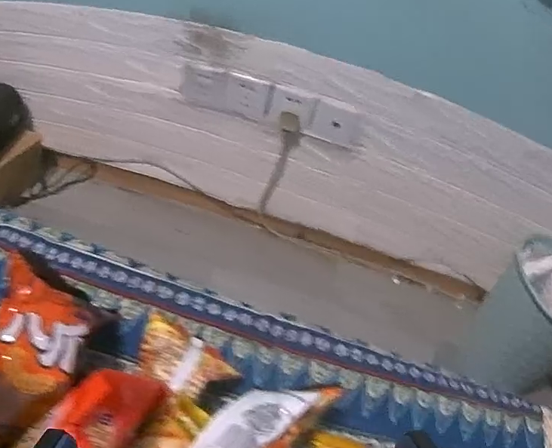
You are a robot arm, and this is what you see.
In three-dimensional space, how far apart are the surface at (502, 102) and the surface at (241, 41)? Measure in millimeters.
464 millimeters
Tell me the distance from the camera to the surface at (396, 171). Measure in millimeters.
879 millimeters
Work out how far the surface at (431, 317) is from the surface at (94, 166). Measure in millimeters.
841 millimeters
Distance of the surface at (502, 102) from the lens? Measure in millimeters.
732 millimeters
Let me know whether the surface at (94, 166) is farther from the camera than 820 millimeters.
yes
What's the depth to the surface at (241, 41)? Measure in millimeters.
791 millimeters
How far off is the surface at (0, 314) from whoever took this picture? Measure in millimeters.
280 millimeters
